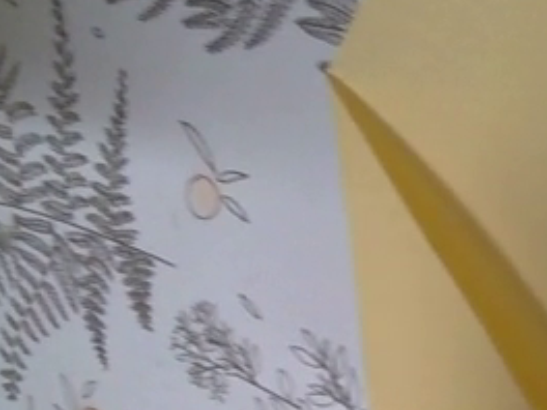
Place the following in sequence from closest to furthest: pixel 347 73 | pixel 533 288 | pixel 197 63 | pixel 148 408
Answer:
pixel 533 288 < pixel 347 73 < pixel 197 63 < pixel 148 408

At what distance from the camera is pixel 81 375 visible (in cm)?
18.4

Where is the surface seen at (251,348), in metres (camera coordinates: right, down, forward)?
(-0.004, 0.025, 0.143)

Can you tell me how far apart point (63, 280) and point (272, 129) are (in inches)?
2.89

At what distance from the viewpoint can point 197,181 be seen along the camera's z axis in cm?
14.9

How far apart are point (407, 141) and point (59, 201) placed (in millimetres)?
92

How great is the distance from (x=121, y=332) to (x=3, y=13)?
0.242 feet

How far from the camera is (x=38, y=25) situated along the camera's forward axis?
18.0 cm

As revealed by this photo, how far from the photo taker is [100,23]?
16.5 cm

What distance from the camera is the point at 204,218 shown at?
0.489 ft

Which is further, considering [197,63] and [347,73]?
[197,63]

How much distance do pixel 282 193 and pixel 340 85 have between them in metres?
0.021

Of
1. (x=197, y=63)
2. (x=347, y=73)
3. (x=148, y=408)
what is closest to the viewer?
(x=347, y=73)

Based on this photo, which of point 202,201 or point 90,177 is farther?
point 90,177

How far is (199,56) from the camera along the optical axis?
0.479 feet

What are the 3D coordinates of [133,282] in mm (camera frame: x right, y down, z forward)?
(-27, 16, 166)

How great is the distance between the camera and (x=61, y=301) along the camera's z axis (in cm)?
18.6

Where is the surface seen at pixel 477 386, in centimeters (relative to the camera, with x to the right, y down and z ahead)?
(2.8, 2.5, 10.9)

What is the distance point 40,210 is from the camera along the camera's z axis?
18.8cm

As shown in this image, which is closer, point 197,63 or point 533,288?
point 533,288

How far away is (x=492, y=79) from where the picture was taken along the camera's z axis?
0.106 m

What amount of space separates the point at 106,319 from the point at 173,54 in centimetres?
5.8

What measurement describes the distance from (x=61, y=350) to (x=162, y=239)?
0.049m
